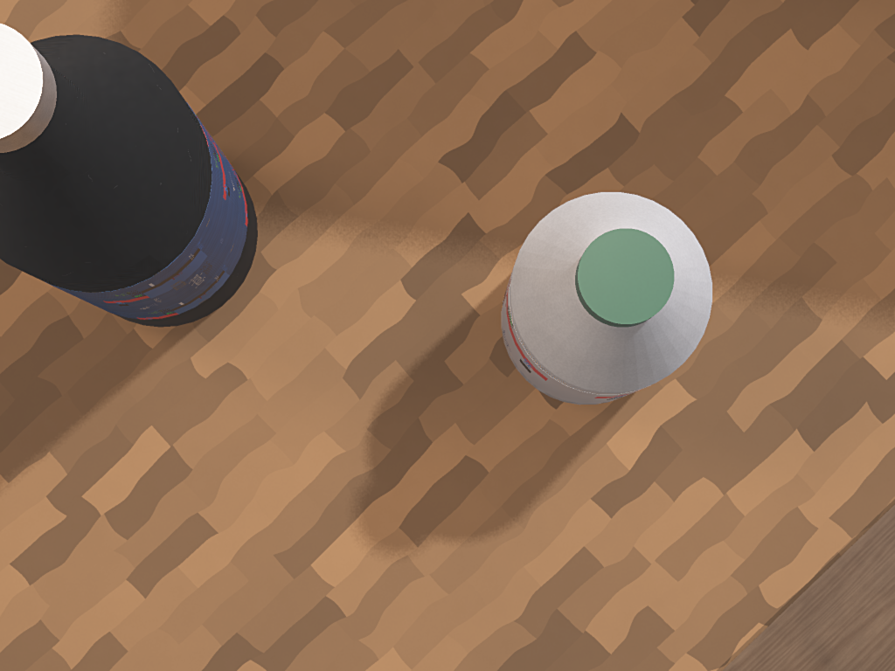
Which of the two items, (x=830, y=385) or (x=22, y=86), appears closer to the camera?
(x=22, y=86)

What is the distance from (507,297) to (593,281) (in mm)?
93

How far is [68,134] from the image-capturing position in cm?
51.0

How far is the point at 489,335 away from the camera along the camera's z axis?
76.8 cm

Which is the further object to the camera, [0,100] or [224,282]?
[224,282]

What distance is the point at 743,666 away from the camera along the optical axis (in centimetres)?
139.7

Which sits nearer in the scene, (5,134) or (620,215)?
(5,134)

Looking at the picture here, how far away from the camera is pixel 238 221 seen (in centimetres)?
70.1

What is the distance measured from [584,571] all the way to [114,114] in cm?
30.5

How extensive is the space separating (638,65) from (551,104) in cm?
3.9

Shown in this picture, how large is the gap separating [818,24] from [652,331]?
21.5 centimetres

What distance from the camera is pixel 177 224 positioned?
58.6cm

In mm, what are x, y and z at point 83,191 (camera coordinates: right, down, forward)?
(-103, -41, 543)

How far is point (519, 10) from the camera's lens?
2.550 ft

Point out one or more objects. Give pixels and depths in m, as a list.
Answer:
- bottle (605, 299): 0.595 m

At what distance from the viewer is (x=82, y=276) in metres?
0.580

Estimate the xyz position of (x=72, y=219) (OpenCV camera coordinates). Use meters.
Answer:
(-0.108, -0.033, 0.552)

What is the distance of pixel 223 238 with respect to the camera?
67.4cm
